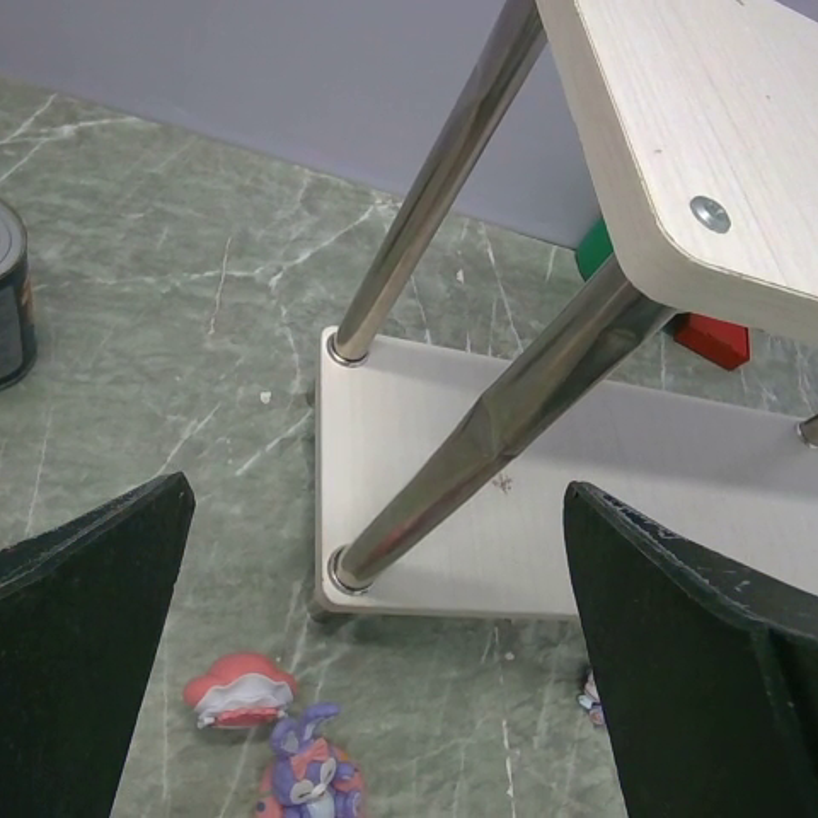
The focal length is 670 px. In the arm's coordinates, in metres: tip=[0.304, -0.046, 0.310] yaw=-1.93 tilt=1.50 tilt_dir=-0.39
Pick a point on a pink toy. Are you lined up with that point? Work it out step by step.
Pink toy: at (244, 691)
Spot straight below the gripper: (201, 704)
Offset right in the picture ≈ 0.019 m
Offset up in the picture ≈ 0.007 m
Picture right, in the arm's axes = (cos(yaw), sin(yaw)) = (cos(-1.93), sin(-1.93)) = (-0.352, -0.936)
Picture up, in the arm's axes = (-sin(yaw), cos(yaw)) = (0.936, -0.352)
Move = offset right × picture right + offset up × picture up = 0.019 × (-0.352, -0.936) + 0.007 × (0.936, -0.352) = (0.000, -0.020) m
Target = tip + move = (0.304, -0.046) + (0.000, -0.020) = (0.304, -0.066) m
Distance to move = √(0.000² + (-0.020)²) = 0.02000 m
Lined up (within 0.02 m)? 0.02000 ≥ 0.02, so no
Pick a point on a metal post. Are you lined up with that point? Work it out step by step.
Metal post: at (513, 46)
Spot straight below the gripper: (201, 704)
Offset right in the picture ≈ 0.048 m
Offset up in the picture ≈ 0.210 m
Picture right, in the arm's axes = (cos(yaw), sin(yaw)) = (cos(-1.93), sin(-1.93)) = (-0.352, -0.936)
Picture up, in the arm's axes = (-sin(yaw), cos(yaw)) = (0.936, -0.352)
Move = offset right × picture right + offset up × picture up = 0.048 × (-0.352, -0.936) + 0.210 × (0.936, -0.352) = (0.180, -0.119) m
Target = tip + move = (0.304, -0.046) + (0.180, -0.119) = (0.484, -0.165) m
Distance to move = √(0.180² + (-0.119)²) = 0.216 m
Lined up (within 0.02 m)? 0.216 ≥ 0.02, so no
